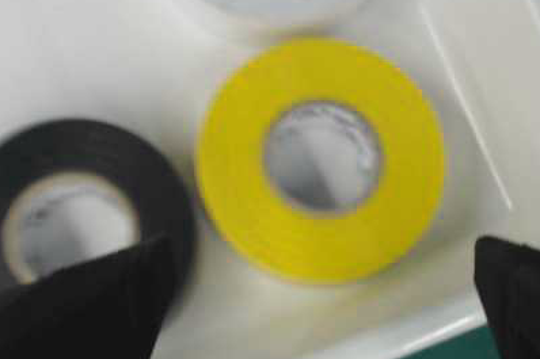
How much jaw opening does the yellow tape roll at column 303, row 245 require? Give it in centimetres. Just about 7.3 centimetres.
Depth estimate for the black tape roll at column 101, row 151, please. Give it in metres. About 0.257 metres.
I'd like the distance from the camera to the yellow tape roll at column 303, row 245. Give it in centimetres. Looks like 25.8 centimetres.
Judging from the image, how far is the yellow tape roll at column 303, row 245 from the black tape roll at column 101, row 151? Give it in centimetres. Somewhere around 6.5 centimetres.
